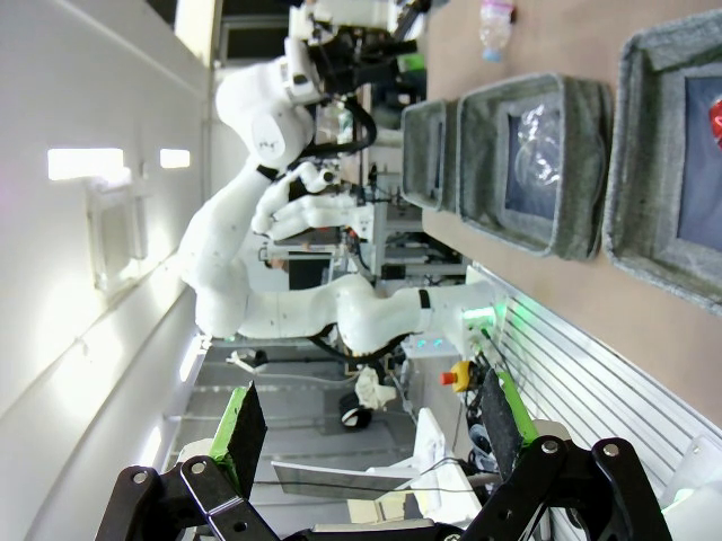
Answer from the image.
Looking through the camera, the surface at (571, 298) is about 50.2 cm away.
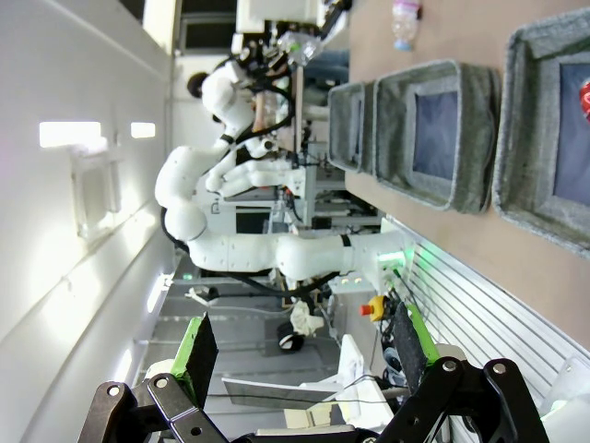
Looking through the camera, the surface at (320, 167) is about 263.5 cm away.
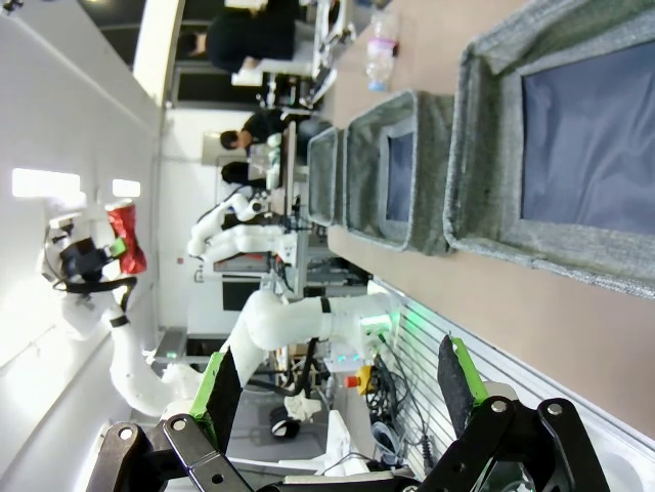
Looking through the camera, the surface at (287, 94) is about 513.7 cm away.
